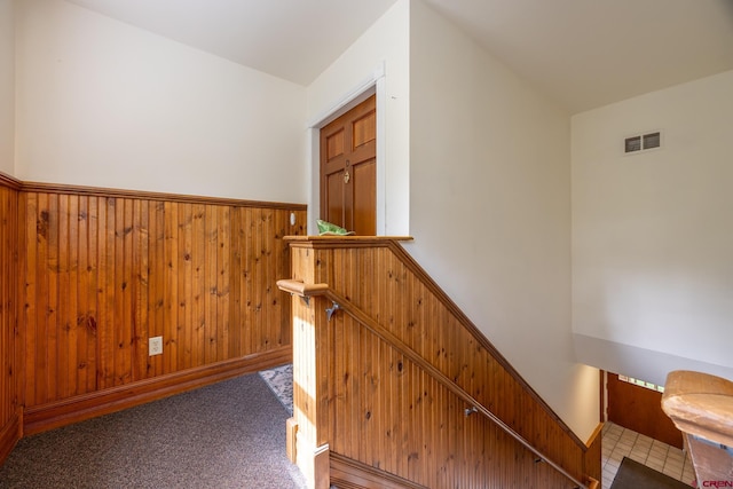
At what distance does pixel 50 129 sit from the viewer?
5.41 feet

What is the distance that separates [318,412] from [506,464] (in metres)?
1.88

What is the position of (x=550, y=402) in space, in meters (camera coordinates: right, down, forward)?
(1.79, 1.54, 2.86)

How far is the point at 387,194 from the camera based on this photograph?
1.81 meters

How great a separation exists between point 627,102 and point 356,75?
276 cm

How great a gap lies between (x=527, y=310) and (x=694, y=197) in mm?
1745

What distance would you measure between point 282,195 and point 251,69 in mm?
1017

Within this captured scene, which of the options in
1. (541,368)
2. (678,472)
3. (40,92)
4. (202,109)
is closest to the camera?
(40,92)

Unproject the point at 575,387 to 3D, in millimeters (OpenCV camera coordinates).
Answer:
(2324, 1592, 3266)

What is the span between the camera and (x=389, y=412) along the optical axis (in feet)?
4.97

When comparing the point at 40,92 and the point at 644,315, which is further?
the point at 644,315

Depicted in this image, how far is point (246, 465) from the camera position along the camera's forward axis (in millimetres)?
1410

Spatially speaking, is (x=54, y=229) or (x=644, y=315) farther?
(x=644, y=315)

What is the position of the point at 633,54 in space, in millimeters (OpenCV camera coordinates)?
(2017, -1434, 2215)

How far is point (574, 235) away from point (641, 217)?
57cm

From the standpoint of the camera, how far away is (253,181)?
236 cm

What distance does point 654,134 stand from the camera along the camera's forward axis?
275cm

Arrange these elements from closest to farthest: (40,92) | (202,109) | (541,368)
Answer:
(40,92), (202,109), (541,368)

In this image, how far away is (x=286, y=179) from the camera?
8.39 feet

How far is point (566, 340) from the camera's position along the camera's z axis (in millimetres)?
3166

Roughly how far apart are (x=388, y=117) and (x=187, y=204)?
1.49m

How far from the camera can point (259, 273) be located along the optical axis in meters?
2.35

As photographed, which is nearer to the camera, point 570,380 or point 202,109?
point 202,109
